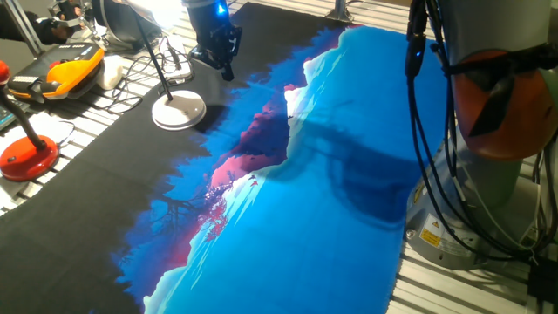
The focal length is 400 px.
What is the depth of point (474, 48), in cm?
47.9
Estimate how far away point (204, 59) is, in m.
0.76
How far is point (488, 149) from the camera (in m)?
0.51
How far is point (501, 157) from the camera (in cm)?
50.4
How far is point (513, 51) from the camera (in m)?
0.46
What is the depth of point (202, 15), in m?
0.71
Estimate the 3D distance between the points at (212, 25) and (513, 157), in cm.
52.5
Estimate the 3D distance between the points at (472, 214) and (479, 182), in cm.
5.5
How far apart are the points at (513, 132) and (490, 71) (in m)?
0.08
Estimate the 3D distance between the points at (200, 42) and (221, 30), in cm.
4.9
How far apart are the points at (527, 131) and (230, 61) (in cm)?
54.2
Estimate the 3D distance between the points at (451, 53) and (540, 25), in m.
0.10
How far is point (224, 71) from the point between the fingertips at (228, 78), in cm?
2.8
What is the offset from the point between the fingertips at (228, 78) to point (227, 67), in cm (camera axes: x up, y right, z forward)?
1.6, 0.2, -2.8
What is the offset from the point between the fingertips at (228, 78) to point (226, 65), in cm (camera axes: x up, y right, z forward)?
1.8, -0.1, -3.3
